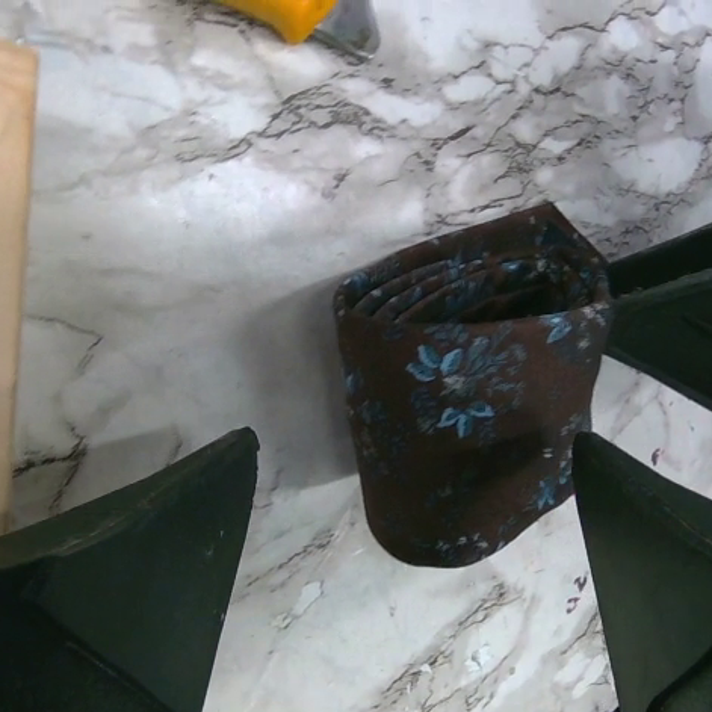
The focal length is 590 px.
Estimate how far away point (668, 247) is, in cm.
24.5
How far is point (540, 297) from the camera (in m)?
0.19
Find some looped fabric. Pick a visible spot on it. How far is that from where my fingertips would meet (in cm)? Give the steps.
Where the fingertips would meet: pixel (413, 445), depth ≈ 14.9 cm
Looped fabric: pixel (473, 331), depth ≈ 13.8 cm
Ahead = object depth − fingertip depth = 13.8 − 14.9 = -1.1 cm
Right of the fingertips ≈ 1.5 cm
Down from the fingertips ≈ -2.8 cm
Distance = √(ahead² + right² + down²) = √((-1.1)² + 1.5² + (-2.8)²) = 3.4 cm
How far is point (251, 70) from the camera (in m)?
0.16
